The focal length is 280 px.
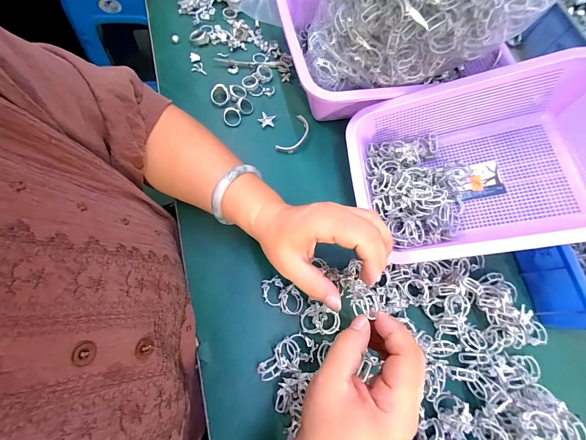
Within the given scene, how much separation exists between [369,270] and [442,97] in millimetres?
237

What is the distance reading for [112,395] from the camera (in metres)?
0.179

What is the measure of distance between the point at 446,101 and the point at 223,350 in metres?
0.374

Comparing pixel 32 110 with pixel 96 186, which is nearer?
pixel 32 110

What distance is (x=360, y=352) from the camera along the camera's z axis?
200 mm

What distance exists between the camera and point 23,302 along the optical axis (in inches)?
5.99

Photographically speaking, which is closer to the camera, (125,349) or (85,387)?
(85,387)

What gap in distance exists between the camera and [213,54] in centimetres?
40.8

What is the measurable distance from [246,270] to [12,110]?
232 mm

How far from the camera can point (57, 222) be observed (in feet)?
0.560

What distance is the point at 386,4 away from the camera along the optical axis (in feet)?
0.853

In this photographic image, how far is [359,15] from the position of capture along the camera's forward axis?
0.281 m

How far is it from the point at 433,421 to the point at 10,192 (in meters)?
0.381

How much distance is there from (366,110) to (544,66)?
183 mm

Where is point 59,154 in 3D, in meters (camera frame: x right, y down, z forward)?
(-0.155, -0.044, 0.185)

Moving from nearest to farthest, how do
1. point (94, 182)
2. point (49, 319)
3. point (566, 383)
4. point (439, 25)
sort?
point (49, 319) → point (94, 182) → point (439, 25) → point (566, 383)

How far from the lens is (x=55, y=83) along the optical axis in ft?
0.642

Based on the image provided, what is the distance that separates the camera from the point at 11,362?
0.147m

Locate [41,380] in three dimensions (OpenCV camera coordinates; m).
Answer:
(-0.140, 0.089, 0.155)

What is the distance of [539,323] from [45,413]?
0.463 metres

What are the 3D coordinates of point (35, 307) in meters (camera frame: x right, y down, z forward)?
(-0.145, 0.049, 0.156)

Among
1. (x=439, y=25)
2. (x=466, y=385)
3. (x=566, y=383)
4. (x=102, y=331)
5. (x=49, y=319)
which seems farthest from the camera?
(x=566, y=383)

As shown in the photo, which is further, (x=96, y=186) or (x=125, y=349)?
(x=96, y=186)
